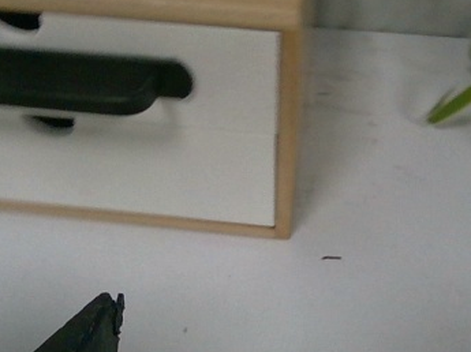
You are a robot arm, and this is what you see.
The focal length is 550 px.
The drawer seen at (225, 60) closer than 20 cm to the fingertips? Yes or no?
no

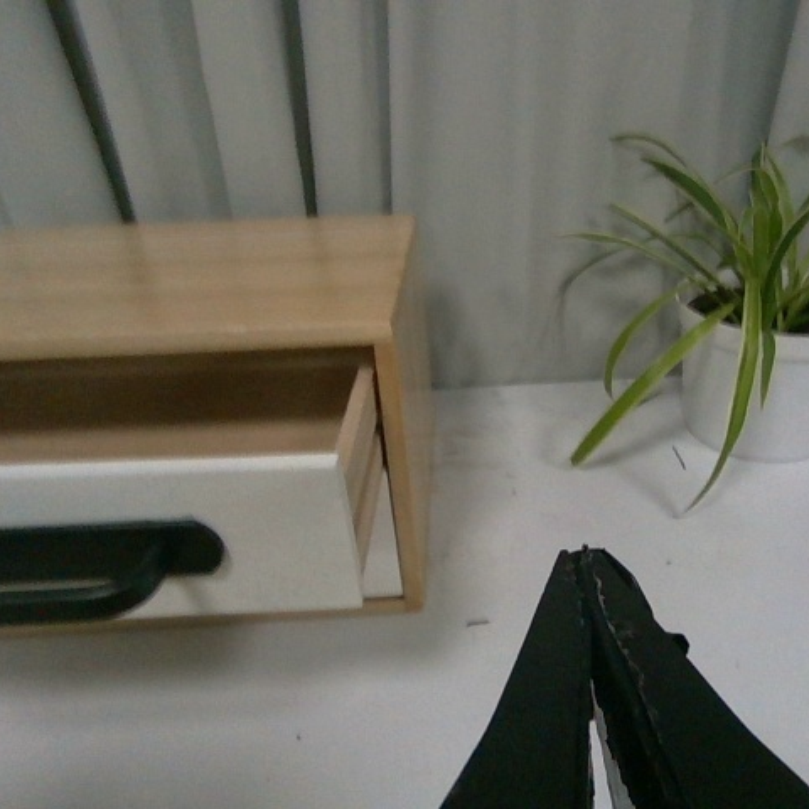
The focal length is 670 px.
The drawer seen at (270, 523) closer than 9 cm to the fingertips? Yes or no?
no

